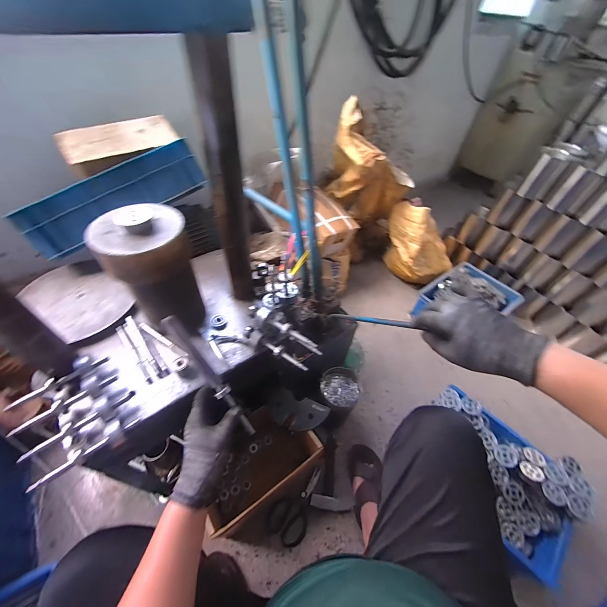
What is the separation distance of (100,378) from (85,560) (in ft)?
0.906

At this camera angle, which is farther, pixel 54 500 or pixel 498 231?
pixel 498 231

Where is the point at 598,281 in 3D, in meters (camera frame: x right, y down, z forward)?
(1.174, -0.088, 1.075)

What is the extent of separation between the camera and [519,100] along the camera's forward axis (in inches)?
73.31

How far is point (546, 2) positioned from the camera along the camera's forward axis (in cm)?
161.5

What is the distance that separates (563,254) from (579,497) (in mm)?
923

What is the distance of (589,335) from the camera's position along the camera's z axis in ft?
3.818

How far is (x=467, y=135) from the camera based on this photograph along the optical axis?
87.34 inches

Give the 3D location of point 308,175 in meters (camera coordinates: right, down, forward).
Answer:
(0.009, -0.268, 0.564)

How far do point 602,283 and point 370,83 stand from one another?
1341 millimetres

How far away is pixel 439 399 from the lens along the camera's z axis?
840mm

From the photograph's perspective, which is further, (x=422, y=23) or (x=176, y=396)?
(x=422, y=23)

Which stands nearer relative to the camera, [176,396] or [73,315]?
[176,396]

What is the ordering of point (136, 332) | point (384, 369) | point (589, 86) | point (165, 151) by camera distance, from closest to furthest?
point (136, 332), point (165, 151), point (384, 369), point (589, 86)

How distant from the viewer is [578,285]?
1.138m

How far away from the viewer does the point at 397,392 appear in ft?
3.536

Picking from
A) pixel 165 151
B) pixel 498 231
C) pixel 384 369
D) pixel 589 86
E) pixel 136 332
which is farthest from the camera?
pixel 589 86

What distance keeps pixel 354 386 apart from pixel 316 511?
1.209 feet

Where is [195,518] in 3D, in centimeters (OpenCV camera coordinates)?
(-15.3, 30.3, 38.1)

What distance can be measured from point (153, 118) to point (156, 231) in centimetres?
46.8

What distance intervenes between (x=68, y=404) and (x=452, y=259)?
1.726 m

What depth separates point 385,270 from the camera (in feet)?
4.920

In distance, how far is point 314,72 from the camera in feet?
3.675
